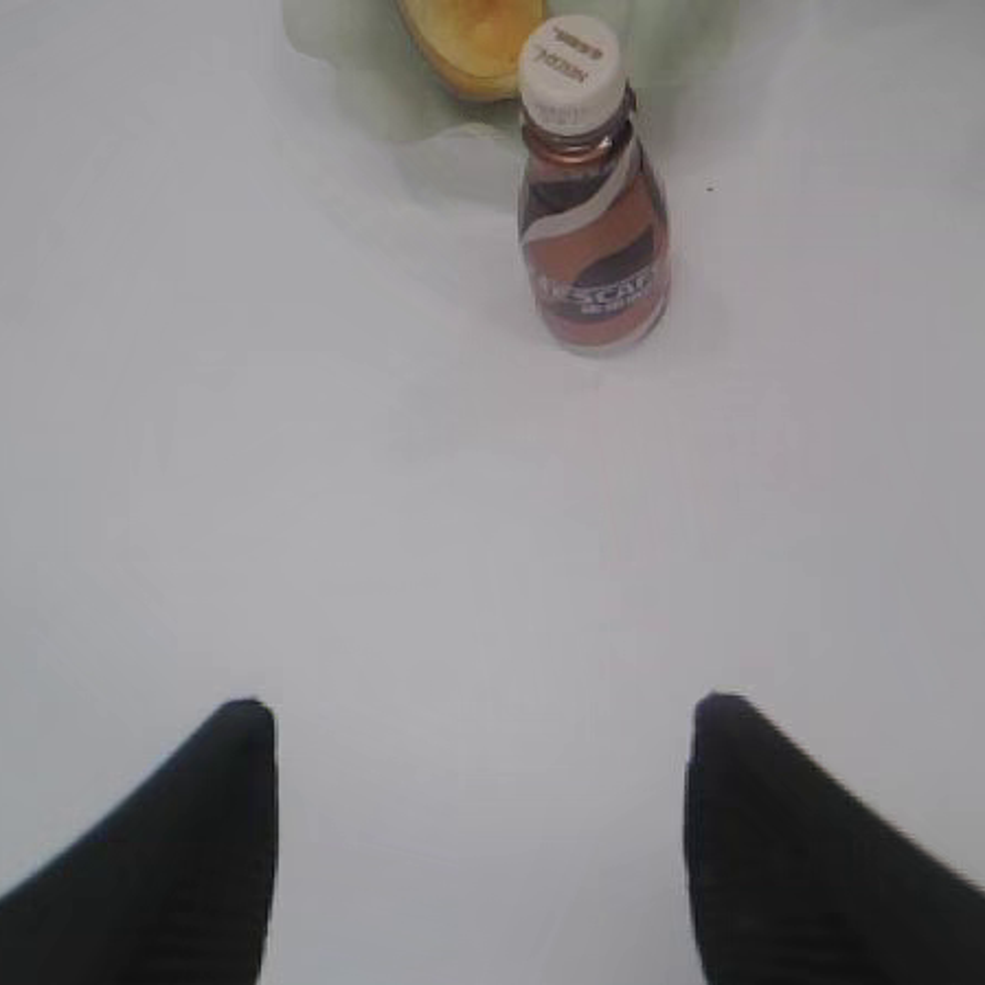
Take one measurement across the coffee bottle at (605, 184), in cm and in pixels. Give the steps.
Actual size ≈ 4.9 cm
Edges: (525, 184), (659, 184)
Size in pixels = 659 − 525 = 134 px
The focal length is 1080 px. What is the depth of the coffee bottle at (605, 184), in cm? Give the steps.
Depth = focal length × actual size ÷ size in pixels = 1080 × 4.9 ÷ 134 = 39.5 cm
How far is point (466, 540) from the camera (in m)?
0.46
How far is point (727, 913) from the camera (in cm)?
10.4
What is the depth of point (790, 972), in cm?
8.7
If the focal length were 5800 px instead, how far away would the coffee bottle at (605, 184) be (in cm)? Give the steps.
Depth = focal length × actual size ÷ size in pixels = 5800 × 4.9 ÷ 134 = 212.1 cm
